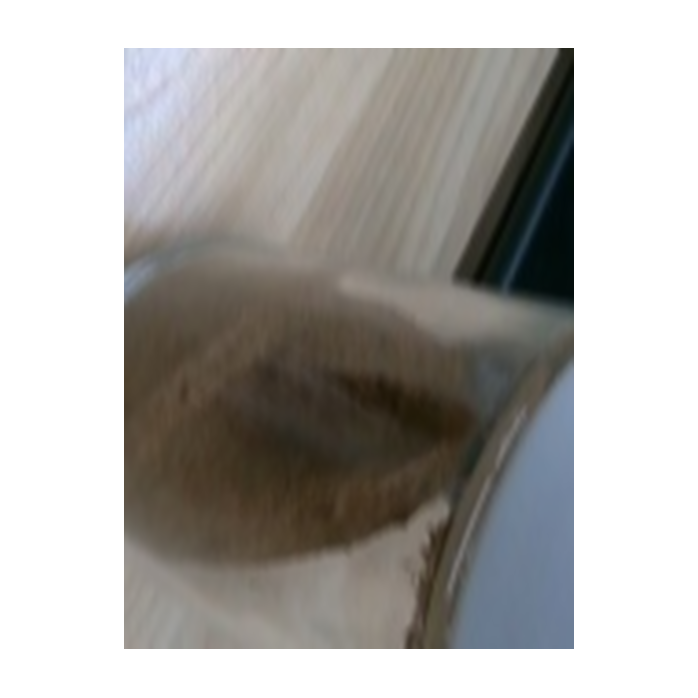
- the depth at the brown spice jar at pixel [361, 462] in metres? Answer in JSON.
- {"result_m": 0.089}
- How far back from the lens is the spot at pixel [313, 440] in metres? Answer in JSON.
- {"result_m": 0.094}
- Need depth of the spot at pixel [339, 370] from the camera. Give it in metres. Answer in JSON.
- {"result_m": 0.096}
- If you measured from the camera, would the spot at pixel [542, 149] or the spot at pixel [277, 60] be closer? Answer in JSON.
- {"result": "spot at pixel [277, 60]"}
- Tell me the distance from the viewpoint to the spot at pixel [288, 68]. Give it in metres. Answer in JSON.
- {"result_m": 0.155}
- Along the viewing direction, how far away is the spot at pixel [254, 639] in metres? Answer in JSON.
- {"result_m": 0.105}
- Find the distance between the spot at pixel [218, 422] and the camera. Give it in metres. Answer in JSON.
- {"result_m": 0.104}
